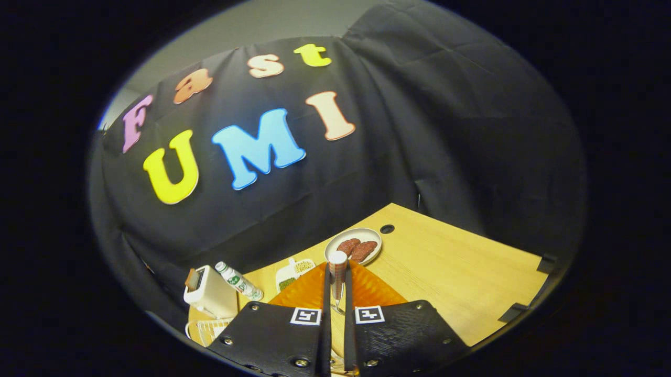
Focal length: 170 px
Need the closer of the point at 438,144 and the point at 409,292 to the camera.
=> The point at 409,292.
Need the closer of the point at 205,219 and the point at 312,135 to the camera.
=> The point at 205,219.
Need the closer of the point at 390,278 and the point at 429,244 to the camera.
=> The point at 390,278.
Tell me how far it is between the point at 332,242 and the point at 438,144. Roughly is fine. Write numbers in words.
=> Seventy-one centimetres.
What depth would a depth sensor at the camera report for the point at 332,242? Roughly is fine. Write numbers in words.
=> Fifty-seven centimetres.
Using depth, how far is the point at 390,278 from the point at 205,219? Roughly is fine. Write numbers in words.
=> Seventy-two centimetres.
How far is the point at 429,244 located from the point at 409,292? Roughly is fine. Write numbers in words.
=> Nineteen centimetres.
